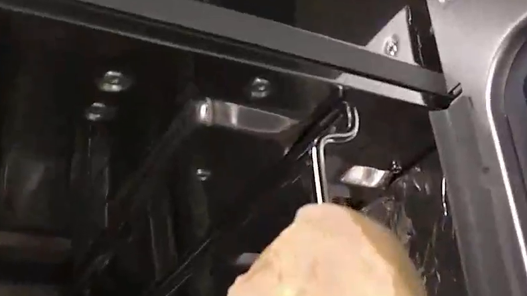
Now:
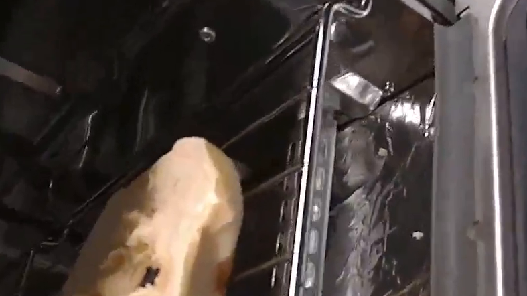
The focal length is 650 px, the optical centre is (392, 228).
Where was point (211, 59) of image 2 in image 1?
[212, 189]
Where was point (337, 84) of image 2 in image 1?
[343, 179]
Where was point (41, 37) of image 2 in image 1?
[38, 209]
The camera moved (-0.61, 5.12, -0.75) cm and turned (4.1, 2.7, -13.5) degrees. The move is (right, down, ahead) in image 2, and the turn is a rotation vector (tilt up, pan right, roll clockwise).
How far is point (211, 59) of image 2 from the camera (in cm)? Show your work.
Same point in image 1: (212, 189)
Lens distortion: small
With the camera's turn undone = (212, 189) rotated by (-4.1, -2.7, 13.5) degrees = (188, 190)
Parallax in y = 190 - 59 = 131 px
Pixels from centre = 190 - 228 = -38 px
Depth = (focal length · move down - pixels from centre · move ahead) / parallax = (650 · 5.12 - (-38) · (-0.75)) / 131 = (3328 - 28.5) / 131 = 3299.5 / 131 = 25.2 cm
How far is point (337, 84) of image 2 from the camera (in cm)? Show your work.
Same point in image 1: (343, 179)
Lens distortion: small
With the camera's turn undone = (343, 179) rotated by (-4.1, -2.7, 13.5) degrees = (320, 211)
Parallax in y = 211 - 84 = 127 px
Pixels from centre = 211 - 228 = -17 px
Depth = (focal length · move down - pixels from centre · move ahead) / parallax = (650 · 5.12 - (-17) · (-0.75)) / 127 = (3328 - 12.75) / 127 = 3315.25 / 127 = 26.1 cm
